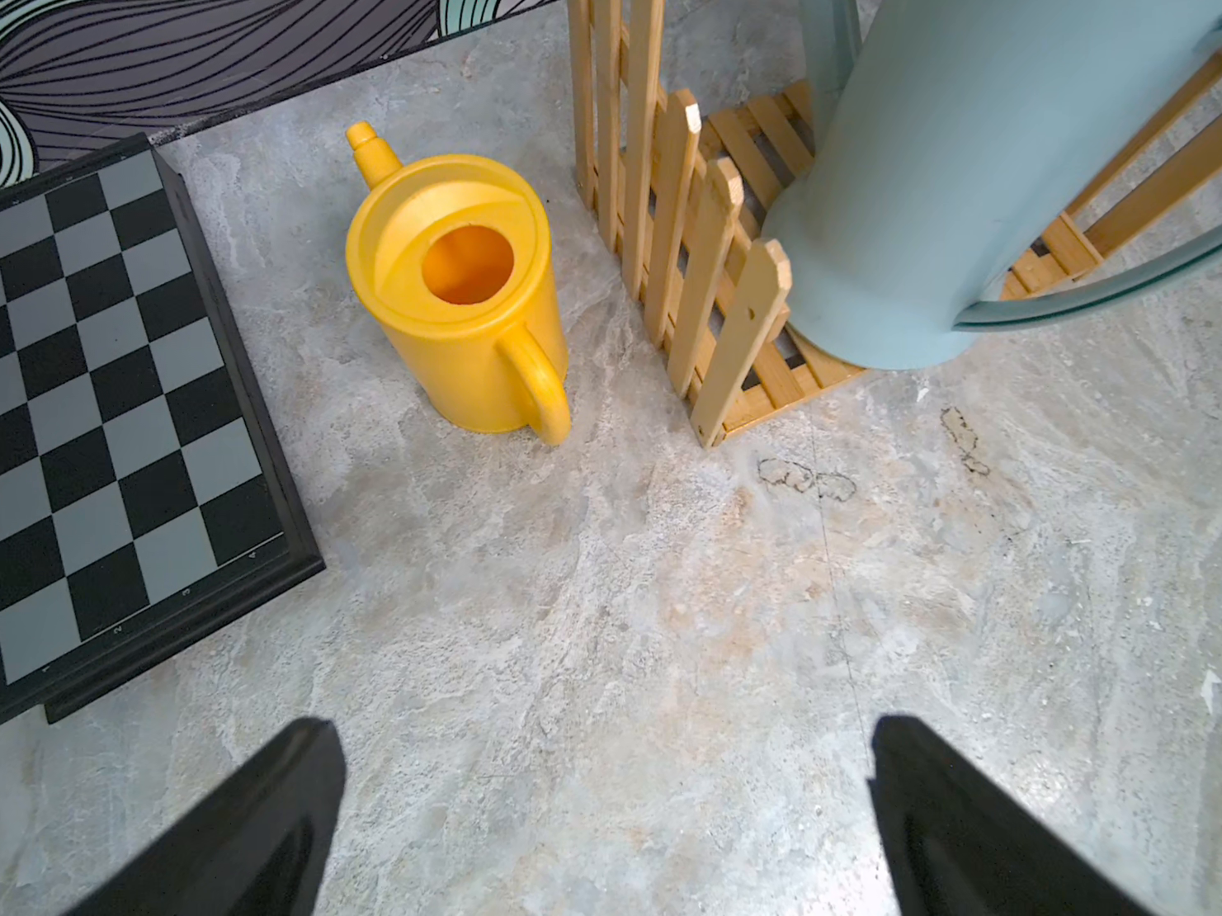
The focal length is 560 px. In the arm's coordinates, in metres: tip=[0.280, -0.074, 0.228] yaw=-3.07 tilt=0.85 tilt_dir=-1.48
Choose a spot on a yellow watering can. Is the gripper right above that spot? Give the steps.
Yellow watering can: at (450, 240)
Going straight down, the gripper lands at: (613, 689)
Gap right in the image ≈ -0.074 m
Gap up in the image ≈ 0.187 m
Image right, in the arm's axes = (cos(yaw), sin(yaw)) = (cos(-3.07), sin(-3.07)) = (-0.997, -0.072)
Image up, in the arm's axes = (-sin(yaw), cos(yaw)) = (0.072, -0.997)
Move = gap right * image right + gap up * image up = -0.074 * (-0.997, -0.072) + 0.187 * (0.072, -0.997) = (0.087, -0.181) m
Target = tip + move = (0.280, -0.074) + (0.087, -0.181) = (0.367, -0.255) m
Distance to move = sqrt(0.087^2 + (-0.181)^2) = 0.201 m
Lined up (within 0.02 m)? 0.201 >= 0.02, so no
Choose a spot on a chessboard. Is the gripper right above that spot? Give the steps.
Chessboard: at (120, 515)
Going straight down, the gripper lands at: (613, 689)
Gap right in the image ≈ -0.265 m
Gap up in the image ≈ 0.083 m
Image right, in the arm's axes = (cos(yaw), sin(yaw)) = (cos(-3.07), sin(-3.07)) = (-0.997, -0.072)
Image up, in the arm's axes = (-sin(yaw), cos(yaw)) = (0.072, -0.997)
Move = gap right * image right + gap up * image up = -0.265 * (-0.997, -0.072) + 0.083 * (0.072, -0.997) = (0.270, -0.064) m
Target = tip + move = (0.280, -0.074) + (0.270, -0.064) = (0.550, -0.138) m
Distance to move = sqrt(0.270^2 + (-0.064)^2) = 0.277 m
Lined up (within 0.02 m)? 0.277 >= 0.02, so no
